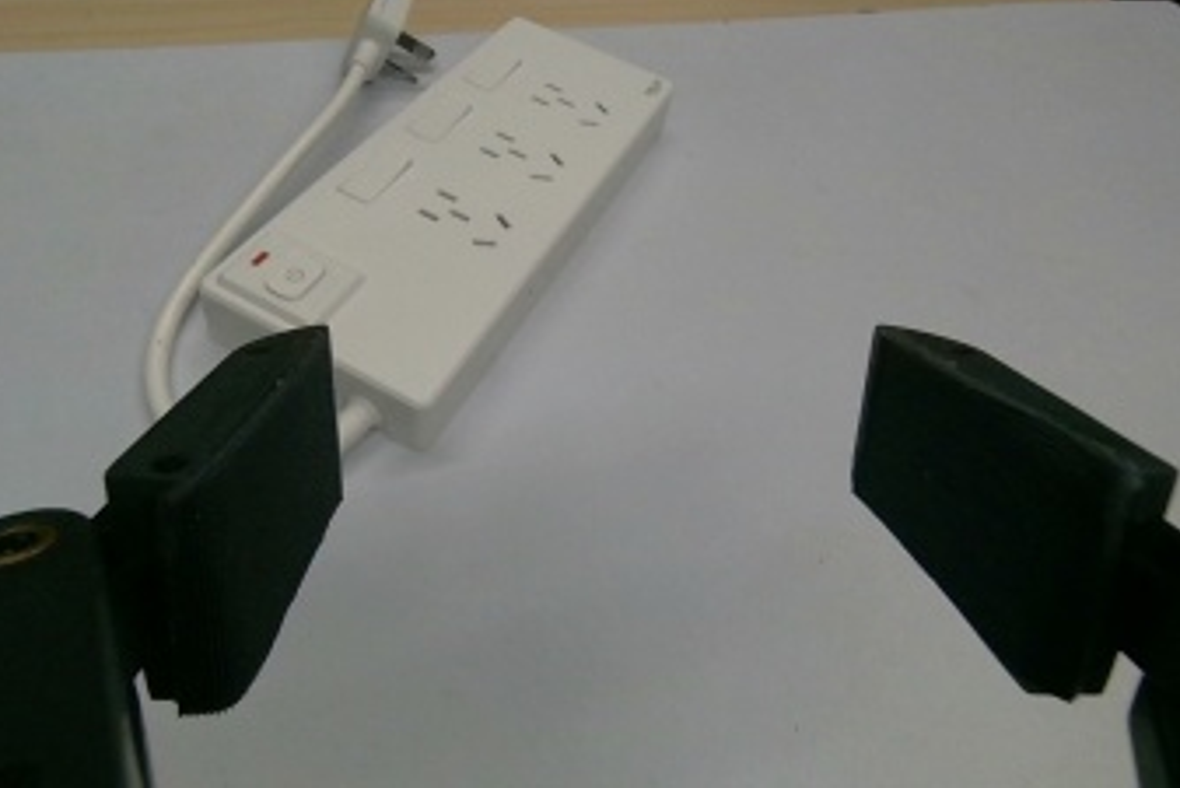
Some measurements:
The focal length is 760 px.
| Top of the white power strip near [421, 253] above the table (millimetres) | 26 |
